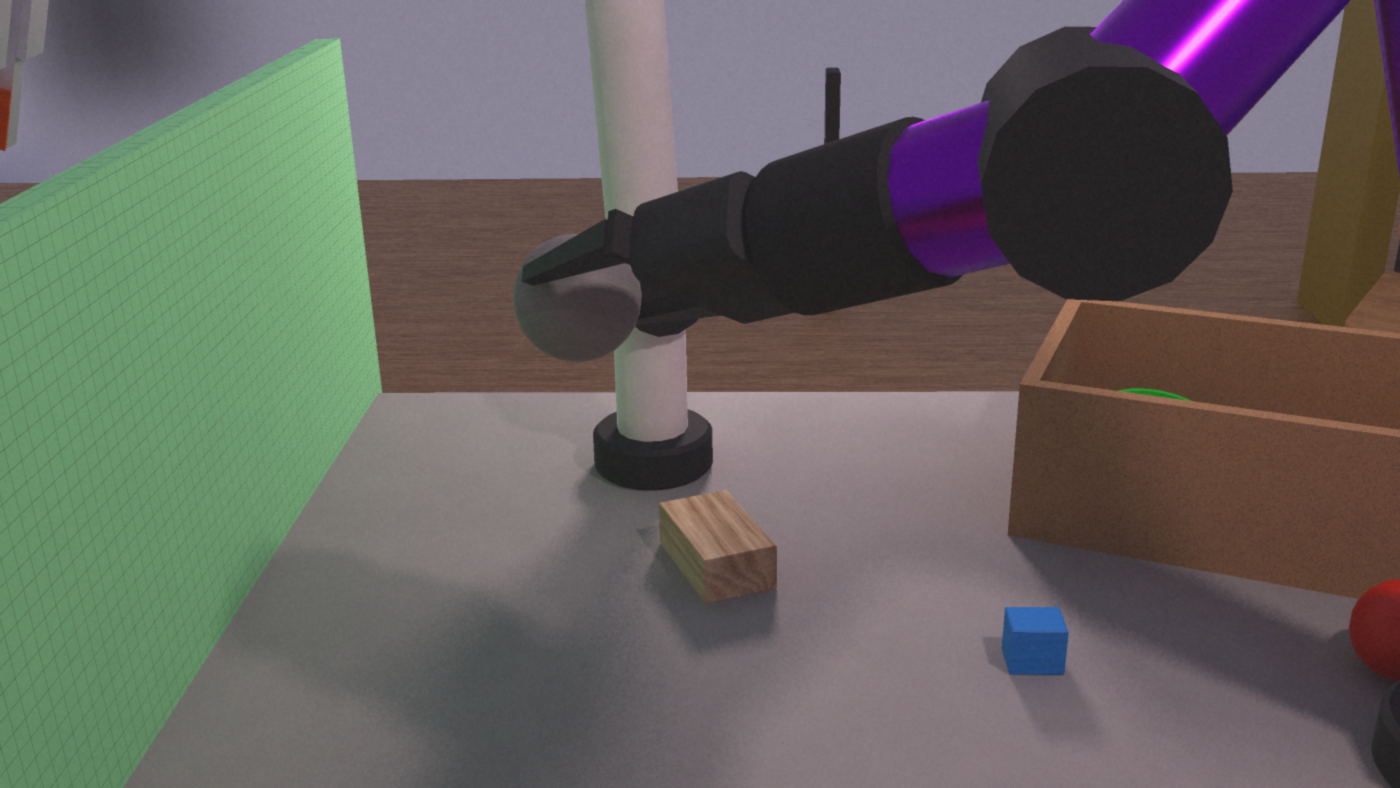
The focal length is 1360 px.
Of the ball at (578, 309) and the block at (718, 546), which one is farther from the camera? Of the block at (718, 546) and the ball at (578, 309), the one with the larger depth is the block.
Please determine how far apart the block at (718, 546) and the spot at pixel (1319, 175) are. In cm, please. The block at (718, 546) and the spot at pixel (1319, 175) are 354 centimeters apart.
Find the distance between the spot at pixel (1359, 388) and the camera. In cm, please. Relative to the camera, the spot at pixel (1359, 388) sits at a depth of 104 centimeters.
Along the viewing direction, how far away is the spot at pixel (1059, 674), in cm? The camera is separated from the spot at pixel (1059, 674) by 83 centimeters.
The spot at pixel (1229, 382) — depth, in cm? The spot at pixel (1229, 382) lies at roughly 108 centimeters from the camera.
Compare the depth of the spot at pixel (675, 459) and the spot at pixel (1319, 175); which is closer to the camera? Between the spot at pixel (675, 459) and the spot at pixel (1319, 175), the one closer to the camera is the spot at pixel (675, 459).
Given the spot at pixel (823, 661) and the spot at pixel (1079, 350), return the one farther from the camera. Depth comparison of the spot at pixel (823, 661) and the spot at pixel (1079, 350): the farther is the spot at pixel (1079, 350).
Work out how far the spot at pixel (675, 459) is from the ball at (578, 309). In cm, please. The spot at pixel (675, 459) and the ball at (578, 309) sit about 40 centimeters from each other.
